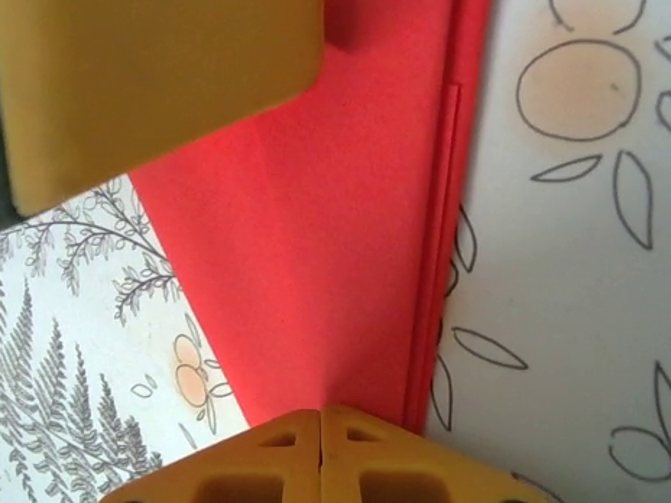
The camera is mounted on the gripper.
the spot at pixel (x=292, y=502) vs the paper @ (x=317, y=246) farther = paper @ (x=317, y=246)
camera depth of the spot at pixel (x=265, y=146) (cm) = 8.7
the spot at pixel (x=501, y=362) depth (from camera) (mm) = 75
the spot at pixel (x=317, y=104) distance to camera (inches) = 3.1
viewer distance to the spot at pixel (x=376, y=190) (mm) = 77
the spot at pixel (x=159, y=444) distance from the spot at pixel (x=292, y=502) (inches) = 3.3
